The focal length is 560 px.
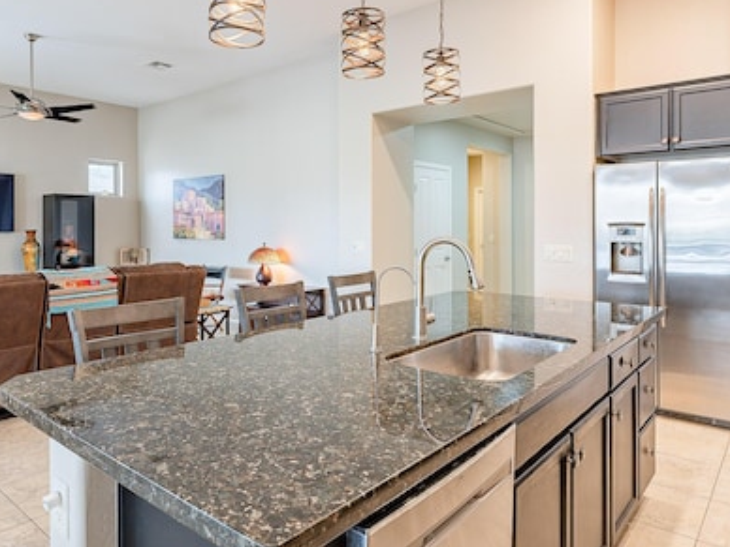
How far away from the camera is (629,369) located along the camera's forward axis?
2433mm

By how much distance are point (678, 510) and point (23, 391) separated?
2.90 m

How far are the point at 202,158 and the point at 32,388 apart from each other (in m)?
6.48

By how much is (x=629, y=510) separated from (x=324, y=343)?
1525 mm

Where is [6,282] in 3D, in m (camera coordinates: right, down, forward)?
(-2.31, 0.06, 3.40)

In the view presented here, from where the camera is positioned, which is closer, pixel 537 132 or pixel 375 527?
pixel 375 527

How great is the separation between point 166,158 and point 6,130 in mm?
2125

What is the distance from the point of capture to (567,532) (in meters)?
1.83

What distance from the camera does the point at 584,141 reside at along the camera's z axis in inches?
163

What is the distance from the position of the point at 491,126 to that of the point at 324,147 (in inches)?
111

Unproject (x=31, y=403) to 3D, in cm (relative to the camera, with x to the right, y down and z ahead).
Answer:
(-84, 32, 136)

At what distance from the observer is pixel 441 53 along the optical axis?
9.37 ft

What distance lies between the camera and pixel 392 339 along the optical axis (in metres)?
2.15

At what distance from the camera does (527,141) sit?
8743 millimetres

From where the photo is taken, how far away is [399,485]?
99 centimetres

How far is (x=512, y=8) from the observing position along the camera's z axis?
14.2 feet

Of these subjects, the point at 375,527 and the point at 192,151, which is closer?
the point at 375,527

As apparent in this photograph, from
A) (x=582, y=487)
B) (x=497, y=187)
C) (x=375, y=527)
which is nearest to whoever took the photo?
(x=375, y=527)

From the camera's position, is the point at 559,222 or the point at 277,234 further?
the point at 277,234

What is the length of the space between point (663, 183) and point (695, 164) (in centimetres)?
21

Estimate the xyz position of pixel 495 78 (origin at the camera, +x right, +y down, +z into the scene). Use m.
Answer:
(1.03, -1.58, 4.45)

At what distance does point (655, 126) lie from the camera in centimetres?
396

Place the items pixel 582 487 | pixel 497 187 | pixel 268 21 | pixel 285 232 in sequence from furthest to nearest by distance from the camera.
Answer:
pixel 497 187 > pixel 285 232 > pixel 268 21 > pixel 582 487
